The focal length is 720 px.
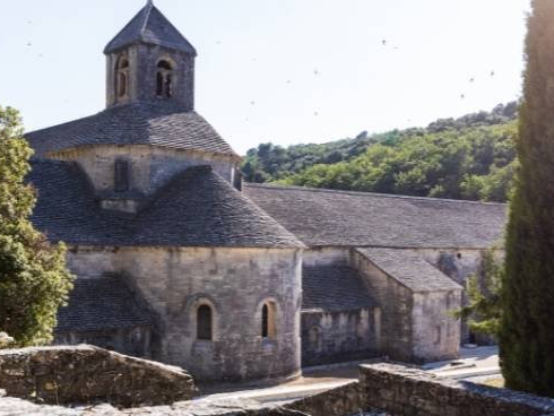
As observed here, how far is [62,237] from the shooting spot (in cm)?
2300

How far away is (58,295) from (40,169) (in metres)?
10.2

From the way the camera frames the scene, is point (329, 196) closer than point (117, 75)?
No

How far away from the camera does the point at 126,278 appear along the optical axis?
77.9 ft

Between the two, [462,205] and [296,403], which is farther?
[462,205]

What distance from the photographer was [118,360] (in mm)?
8664

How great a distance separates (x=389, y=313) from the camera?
28269 millimetres

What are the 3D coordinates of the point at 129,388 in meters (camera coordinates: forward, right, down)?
(8.69, -1.75, 2.16)

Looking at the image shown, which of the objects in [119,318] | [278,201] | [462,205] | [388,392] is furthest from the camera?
[462,205]

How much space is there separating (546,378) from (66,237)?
54.9 feet

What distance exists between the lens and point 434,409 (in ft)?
28.9

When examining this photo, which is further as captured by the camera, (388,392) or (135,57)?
(135,57)

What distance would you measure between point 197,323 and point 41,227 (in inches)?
223

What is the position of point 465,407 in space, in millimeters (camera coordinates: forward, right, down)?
(8312, 2225, 2362)

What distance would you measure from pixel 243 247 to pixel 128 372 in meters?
14.2

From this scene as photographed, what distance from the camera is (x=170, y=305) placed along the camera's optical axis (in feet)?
75.5

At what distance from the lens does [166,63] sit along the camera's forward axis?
96.1ft

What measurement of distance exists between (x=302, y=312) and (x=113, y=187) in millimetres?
8051

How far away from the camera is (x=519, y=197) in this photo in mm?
10967

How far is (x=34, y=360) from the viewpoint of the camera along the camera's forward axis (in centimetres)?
792

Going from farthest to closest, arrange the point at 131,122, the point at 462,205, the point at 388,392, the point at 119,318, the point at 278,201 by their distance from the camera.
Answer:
the point at 462,205
the point at 278,201
the point at 131,122
the point at 119,318
the point at 388,392

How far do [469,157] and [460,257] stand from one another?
139 ft

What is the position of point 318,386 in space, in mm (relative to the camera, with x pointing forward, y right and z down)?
(22727, 1317, 5674)
